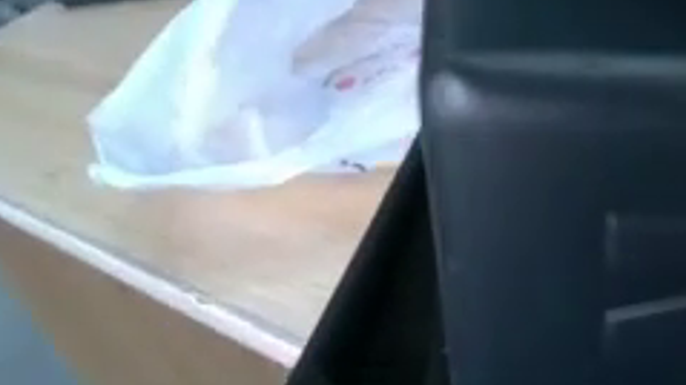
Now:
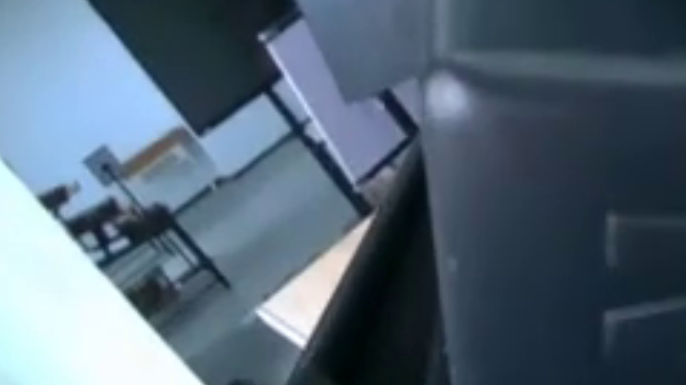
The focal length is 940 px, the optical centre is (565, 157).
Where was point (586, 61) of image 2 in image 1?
on the gripper
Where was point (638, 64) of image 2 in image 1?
on the gripper
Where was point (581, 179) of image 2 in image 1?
on the gripper
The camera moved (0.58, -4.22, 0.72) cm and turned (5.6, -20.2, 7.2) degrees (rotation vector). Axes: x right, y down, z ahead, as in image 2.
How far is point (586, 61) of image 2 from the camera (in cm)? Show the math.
In image 1: it moves with the camera, so can't triangulate
Depth by eye ≈ 5.0 cm
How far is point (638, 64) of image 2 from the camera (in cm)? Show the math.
In image 1: it moves with the camera, so can't triangulate
Depth by eye ≈ 5.0 cm
